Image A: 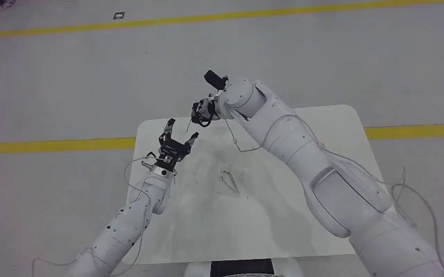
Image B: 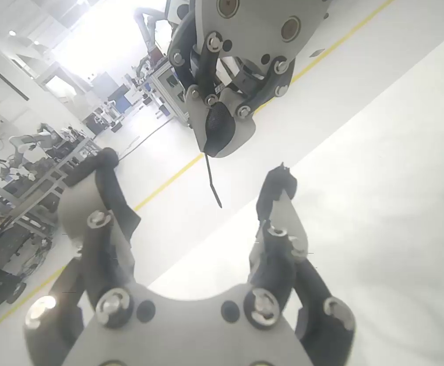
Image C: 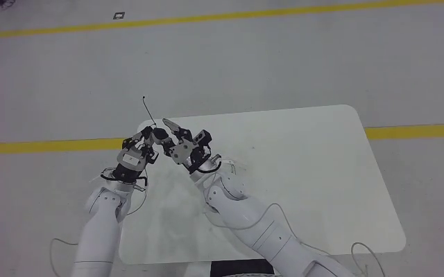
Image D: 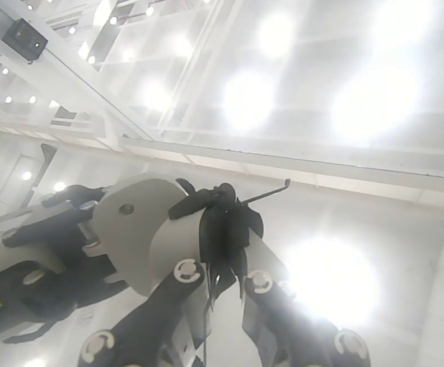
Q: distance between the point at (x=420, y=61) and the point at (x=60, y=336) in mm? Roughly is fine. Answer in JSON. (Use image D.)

{"result_mm": 5989}

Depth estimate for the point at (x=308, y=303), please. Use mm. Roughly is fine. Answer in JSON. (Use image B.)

{"result_mm": 87}

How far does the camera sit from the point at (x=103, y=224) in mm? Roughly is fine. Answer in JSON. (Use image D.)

{"result_mm": 151}

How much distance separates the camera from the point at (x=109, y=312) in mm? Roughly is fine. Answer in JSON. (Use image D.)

{"result_mm": 3512}

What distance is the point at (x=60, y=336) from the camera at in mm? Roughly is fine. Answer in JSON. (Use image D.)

{"result_mm": 3726}

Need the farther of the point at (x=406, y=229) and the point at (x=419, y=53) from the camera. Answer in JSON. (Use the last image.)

{"result": "point at (x=419, y=53)"}

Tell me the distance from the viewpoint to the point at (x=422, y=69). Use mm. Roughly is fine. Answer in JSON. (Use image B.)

{"result_mm": 425}

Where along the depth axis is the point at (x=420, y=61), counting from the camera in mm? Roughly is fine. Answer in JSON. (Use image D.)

{"result_mm": 2733}

